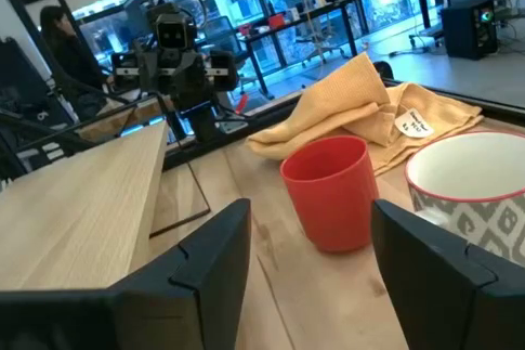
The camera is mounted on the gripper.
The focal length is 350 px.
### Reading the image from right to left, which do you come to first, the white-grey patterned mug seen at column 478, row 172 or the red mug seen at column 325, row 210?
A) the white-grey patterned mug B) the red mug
A

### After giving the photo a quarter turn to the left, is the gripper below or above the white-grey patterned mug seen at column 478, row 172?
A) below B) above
A

